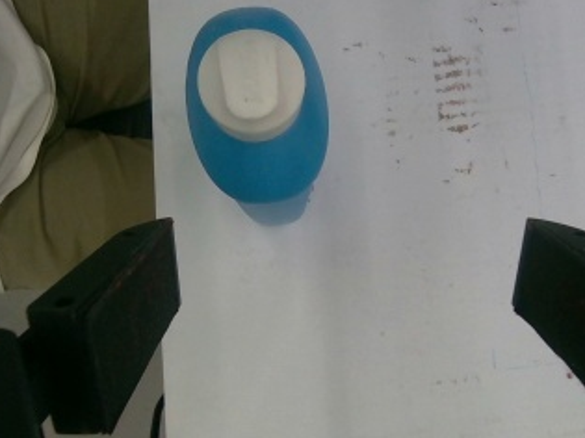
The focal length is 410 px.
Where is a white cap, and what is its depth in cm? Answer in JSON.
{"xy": [251, 73], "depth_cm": 11.4}
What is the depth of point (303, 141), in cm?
14.4
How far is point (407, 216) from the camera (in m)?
0.312
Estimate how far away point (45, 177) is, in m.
0.390
